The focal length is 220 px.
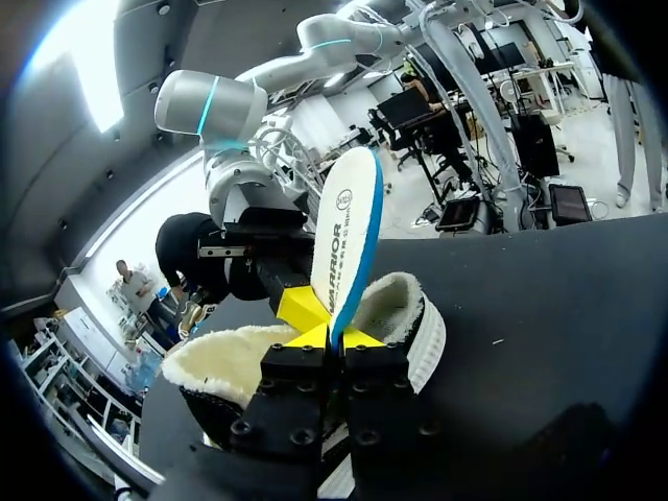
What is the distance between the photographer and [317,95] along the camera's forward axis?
4917mm

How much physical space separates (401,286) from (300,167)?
178.3 centimetres

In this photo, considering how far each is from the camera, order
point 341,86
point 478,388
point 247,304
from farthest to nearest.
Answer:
point 341,86 → point 247,304 → point 478,388

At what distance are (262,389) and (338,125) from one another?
19.933ft

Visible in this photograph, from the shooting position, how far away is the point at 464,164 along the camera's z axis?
5.241 feet

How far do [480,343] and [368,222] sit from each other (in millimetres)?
128

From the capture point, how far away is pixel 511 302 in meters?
0.130

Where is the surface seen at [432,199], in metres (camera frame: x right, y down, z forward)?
(0.929, -0.439, 1.953)

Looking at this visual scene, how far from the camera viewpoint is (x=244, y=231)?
161 mm

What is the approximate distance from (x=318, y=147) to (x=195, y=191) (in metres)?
3.081

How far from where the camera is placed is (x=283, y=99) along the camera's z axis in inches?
172.28

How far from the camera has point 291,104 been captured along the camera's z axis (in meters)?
4.859

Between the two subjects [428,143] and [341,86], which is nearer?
[428,143]

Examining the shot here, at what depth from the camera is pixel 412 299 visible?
0.146 m

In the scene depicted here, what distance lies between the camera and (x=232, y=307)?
0.483 m

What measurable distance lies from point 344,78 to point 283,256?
21.007 ft

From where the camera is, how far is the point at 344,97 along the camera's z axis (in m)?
4.973

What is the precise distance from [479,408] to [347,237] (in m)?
0.138

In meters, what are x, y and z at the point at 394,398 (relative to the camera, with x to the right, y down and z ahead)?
(0.020, 0.052, 0.060)

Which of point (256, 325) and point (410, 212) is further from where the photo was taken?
point (410, 212)

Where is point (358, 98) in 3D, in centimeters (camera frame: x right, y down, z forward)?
(60.7, -396.3, 499.1)

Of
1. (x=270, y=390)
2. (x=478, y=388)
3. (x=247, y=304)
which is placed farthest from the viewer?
(x=247, y=304)

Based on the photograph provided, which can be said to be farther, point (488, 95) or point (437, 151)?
point (437, 151)
